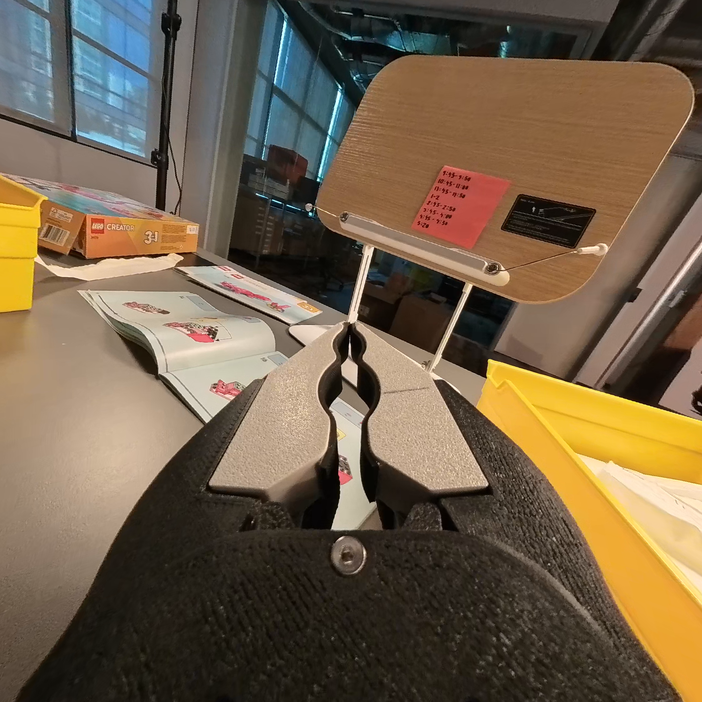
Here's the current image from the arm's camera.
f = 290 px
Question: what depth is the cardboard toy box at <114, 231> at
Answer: Maybe 43.7 centimetres.

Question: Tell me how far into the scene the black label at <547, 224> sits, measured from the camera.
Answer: It's roughly 28.9 centimetres from the lens.

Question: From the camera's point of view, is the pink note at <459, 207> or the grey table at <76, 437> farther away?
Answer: The pink note is farther.

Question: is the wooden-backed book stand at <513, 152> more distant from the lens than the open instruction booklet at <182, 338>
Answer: yes

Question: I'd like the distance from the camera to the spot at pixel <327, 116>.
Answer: I'd say 489.2 centimetres.

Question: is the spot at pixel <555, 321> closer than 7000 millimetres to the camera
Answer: yes

